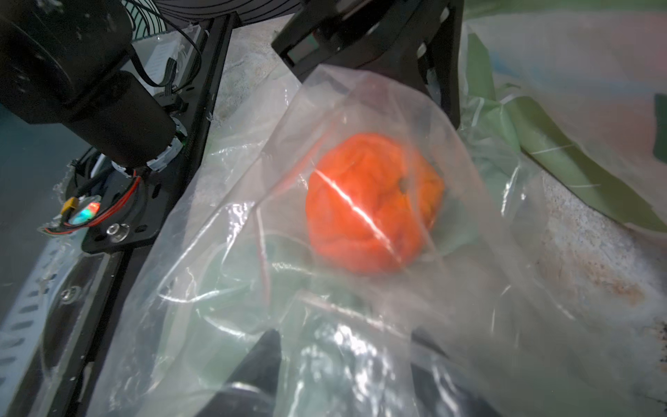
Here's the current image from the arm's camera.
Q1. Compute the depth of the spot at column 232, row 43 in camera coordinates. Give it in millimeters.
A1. 349

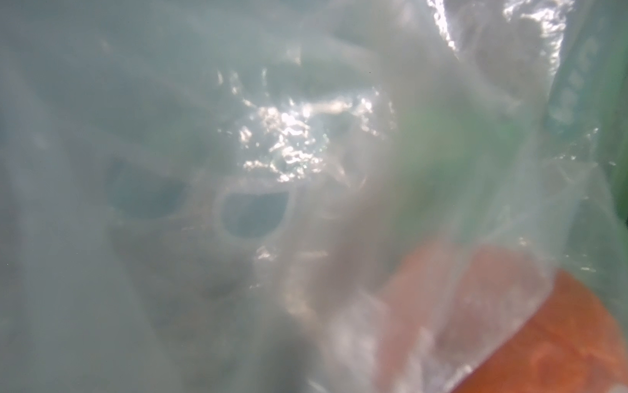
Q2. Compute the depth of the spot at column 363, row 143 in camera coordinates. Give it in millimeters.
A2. 75

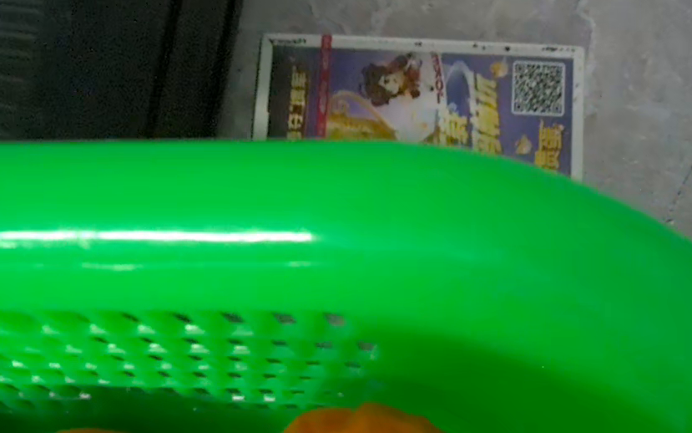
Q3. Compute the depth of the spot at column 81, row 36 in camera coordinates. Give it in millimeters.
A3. 119

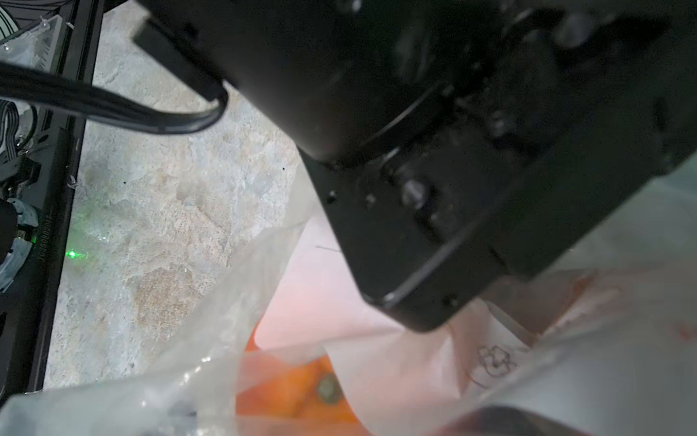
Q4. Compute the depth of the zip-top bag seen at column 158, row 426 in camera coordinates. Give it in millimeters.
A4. 78

